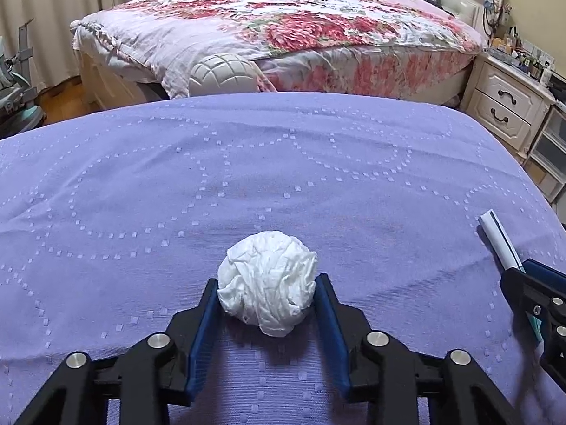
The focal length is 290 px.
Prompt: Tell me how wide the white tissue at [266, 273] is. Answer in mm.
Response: 39 mm

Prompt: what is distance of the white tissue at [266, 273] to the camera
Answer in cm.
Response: 10.3 cm

